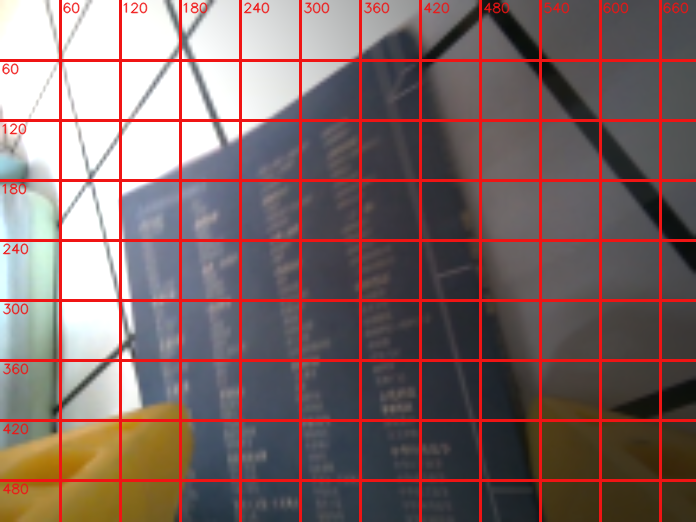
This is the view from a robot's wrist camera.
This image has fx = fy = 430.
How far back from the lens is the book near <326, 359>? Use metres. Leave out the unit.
0.124
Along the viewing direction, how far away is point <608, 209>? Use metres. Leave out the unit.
0.092
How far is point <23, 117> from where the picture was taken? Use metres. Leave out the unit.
0.308
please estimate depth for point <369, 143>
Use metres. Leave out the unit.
0.122
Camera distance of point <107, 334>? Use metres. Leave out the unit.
0.218
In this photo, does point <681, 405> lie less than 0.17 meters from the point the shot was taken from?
yes
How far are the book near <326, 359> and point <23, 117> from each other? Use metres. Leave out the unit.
0.322
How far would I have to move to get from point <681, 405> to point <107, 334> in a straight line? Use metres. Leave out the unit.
0.232
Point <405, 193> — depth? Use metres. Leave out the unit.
0.115
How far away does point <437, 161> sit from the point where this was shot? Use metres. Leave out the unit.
0.110
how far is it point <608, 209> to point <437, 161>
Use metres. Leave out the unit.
0.041
